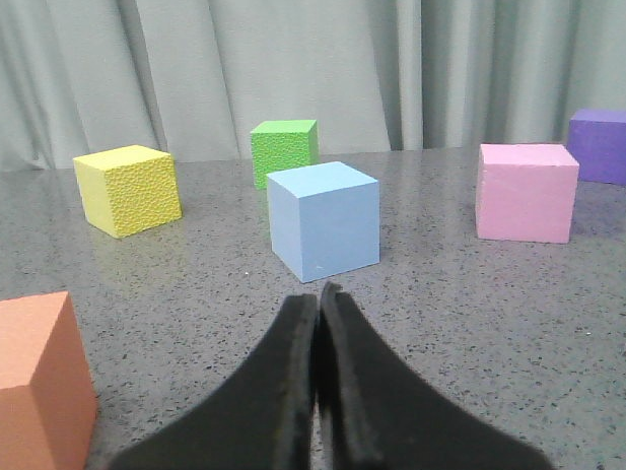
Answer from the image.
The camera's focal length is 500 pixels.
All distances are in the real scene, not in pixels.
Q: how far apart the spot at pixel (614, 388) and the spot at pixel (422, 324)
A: 9.3 cm.
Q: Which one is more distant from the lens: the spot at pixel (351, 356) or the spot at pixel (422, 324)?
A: The spot at pixel (422, 324).
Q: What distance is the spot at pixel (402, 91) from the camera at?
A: 62.0 cm.
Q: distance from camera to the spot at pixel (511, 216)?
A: 36.6 cm.
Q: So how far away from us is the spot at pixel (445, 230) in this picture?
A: 39.6 cm.
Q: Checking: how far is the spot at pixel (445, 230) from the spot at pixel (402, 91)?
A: 28.5 cm.
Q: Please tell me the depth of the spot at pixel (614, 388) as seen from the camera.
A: 22.8 cm.
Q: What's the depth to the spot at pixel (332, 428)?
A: 9.0 cm.
